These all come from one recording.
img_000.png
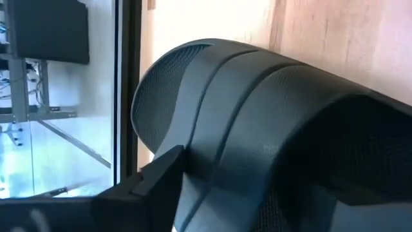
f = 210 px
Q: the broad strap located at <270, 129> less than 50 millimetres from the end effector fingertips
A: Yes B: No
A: A
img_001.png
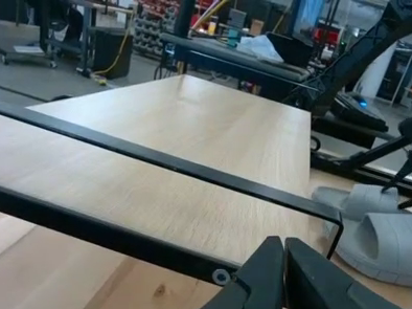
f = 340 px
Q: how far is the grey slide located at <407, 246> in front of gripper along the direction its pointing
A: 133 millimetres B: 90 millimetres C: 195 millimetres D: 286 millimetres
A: D
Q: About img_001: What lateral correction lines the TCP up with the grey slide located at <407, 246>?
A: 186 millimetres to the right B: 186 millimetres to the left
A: A
